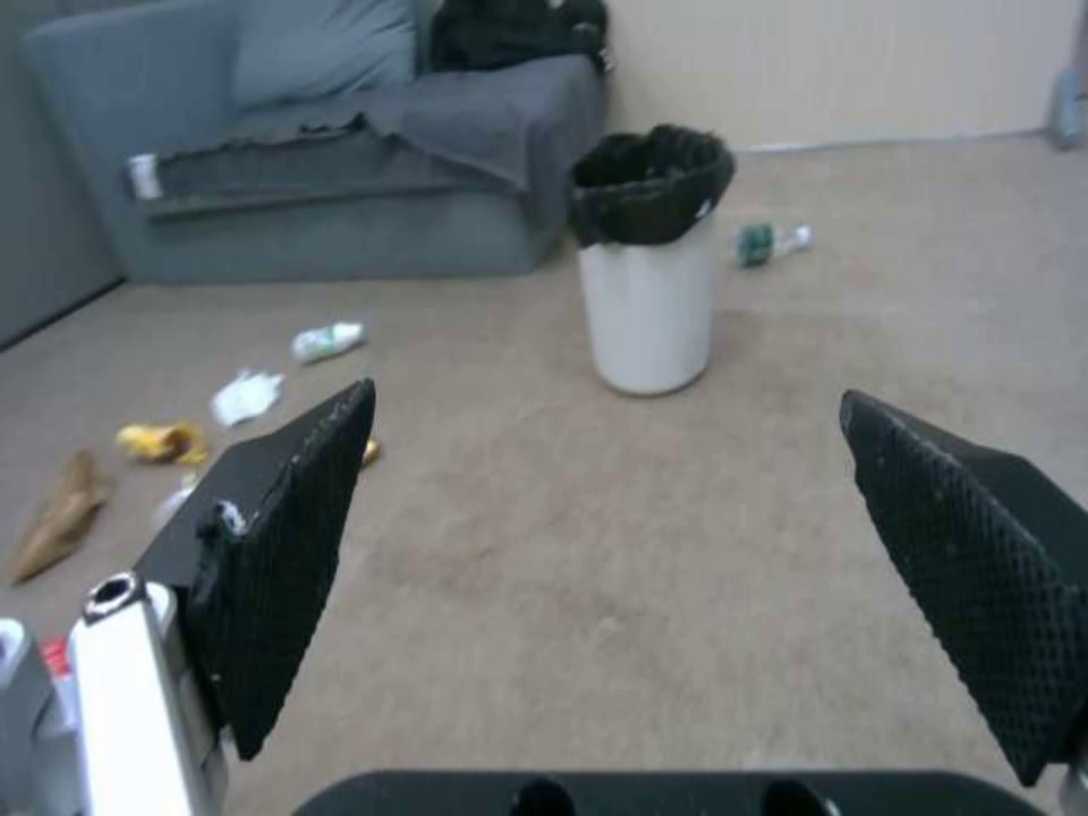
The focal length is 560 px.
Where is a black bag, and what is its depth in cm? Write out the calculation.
Location: (477, 35)
Opposite edges: (431, 35), (605, 35)
Span in the image = 605 - 431 = 174 px
True span ≈ 54.2 cm
Distance = focal length * true span / span in the image = 560 * 54.2 / 174 = 174.4 cm
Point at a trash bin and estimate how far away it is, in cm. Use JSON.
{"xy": [644, 190], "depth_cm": 74.8}
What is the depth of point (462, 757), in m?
0.538
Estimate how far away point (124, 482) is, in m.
0.979
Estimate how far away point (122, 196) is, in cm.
174.9
